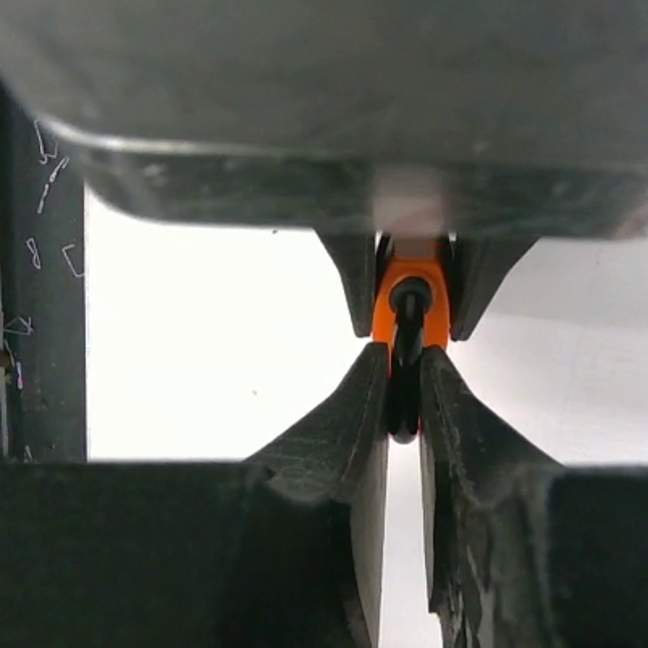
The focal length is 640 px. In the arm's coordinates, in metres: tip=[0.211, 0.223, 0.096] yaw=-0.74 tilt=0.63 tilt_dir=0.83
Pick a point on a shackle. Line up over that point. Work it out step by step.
Shackle: at (403, 393)
Going straight down, the gripper lands at: (408, 274)
Offset right in the picture ≈ 0.000 m
Offset up in the picture ≈ -0.004 m
Picture right, in the arm's axes = (cos(yaw), sin(yaw)) = (cos(-0.74), sin(-0.74)) = (0.738, -0.674)
Picture up, in the arm's axes = (-sin(yaw), cos(yaw)) = (0.674, 0.738)
Move = offset right · picture right + offset up · picture up = 0.000 · (0.738, -0.674) + (-0.004) · (0.674, 0.738) = (-0.003, -0.003) m
Target = tip + move = (0.211, 0.223) + (-0.003, -0.003) = (0.208, 0.220) m
Distance to move = √((-0.003)² + (-0.003)²) = 0.004 m
Already lined up (within 0.02 m)? 0.004 < 0.02, so yes
